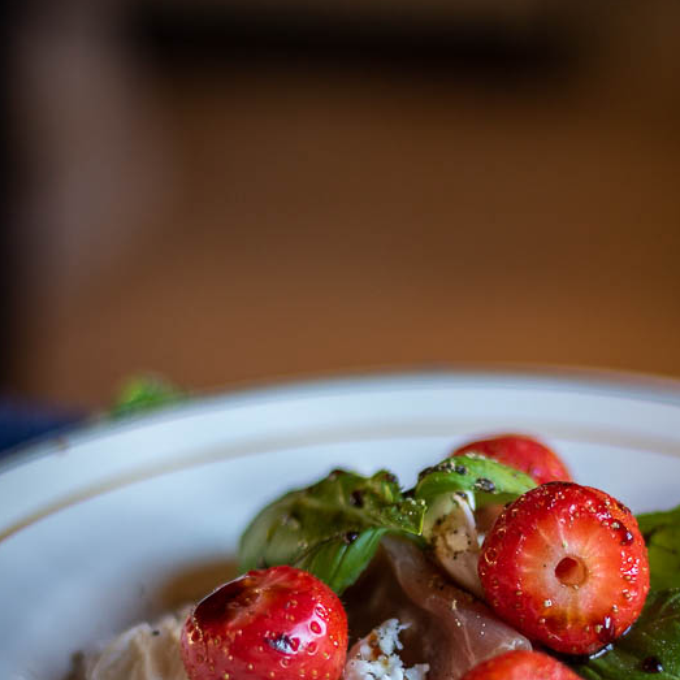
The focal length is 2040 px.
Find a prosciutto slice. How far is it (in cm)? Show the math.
Position in the image: (428, 614)
Opposite edges: (366, 572), (492, 657)
Apparent size = √((492 − 366)² + (657 − 572)²) = 152 px
Real size ≈ 2.8 cm
Depth = focal length × real size / apparent size = 2040 × 2.8 / 152 = 37.6 cm
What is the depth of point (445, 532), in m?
0.385
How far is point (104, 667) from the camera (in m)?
0.389
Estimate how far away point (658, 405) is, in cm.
48.0
